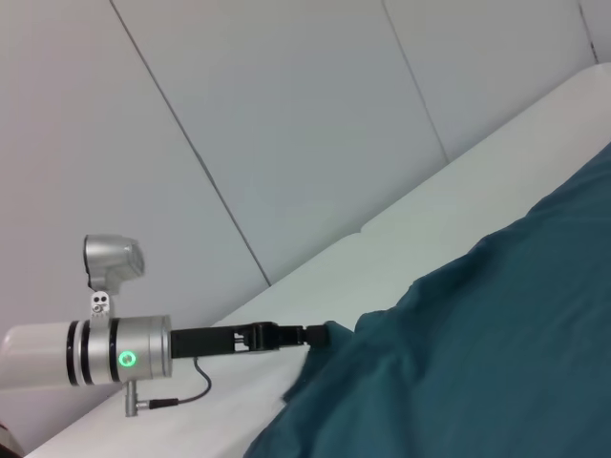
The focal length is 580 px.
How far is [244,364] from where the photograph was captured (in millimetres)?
682

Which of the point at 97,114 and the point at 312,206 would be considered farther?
the point at 312,206

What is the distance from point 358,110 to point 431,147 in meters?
0.154

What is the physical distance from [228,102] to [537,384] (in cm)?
57.4

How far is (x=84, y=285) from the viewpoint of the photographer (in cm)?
77.8

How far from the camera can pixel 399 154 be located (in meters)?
0.960

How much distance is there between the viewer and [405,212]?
2.884 ft

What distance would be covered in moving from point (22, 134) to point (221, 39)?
28.7cm

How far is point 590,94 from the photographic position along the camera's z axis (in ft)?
3.102

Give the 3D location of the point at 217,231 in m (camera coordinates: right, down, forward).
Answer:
(-0.137, 0.000, 0.845)

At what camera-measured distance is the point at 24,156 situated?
0.723m

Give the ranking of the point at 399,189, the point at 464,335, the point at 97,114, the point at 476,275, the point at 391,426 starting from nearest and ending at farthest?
the point at 391,426, the point at 464,335, the point at 476,275, the point at 97,114, the point at 399,189

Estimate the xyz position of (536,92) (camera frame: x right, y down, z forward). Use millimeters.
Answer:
(411, -254, 1065)

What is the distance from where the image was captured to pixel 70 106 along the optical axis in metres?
0.737

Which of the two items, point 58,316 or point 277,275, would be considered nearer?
point 58,316

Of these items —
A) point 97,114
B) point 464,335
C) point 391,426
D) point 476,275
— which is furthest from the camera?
point 97,114

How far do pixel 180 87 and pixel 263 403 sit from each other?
1.452ft

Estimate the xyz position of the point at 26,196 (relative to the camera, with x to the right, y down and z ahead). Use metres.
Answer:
(-0.356, -0.044, 0.731)

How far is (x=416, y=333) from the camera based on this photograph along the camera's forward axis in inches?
21.23

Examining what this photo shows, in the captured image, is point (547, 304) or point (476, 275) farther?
point (476, 275)

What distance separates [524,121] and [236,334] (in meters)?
0.685

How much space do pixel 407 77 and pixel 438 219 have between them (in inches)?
11.12

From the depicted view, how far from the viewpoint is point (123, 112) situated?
30.15 inches
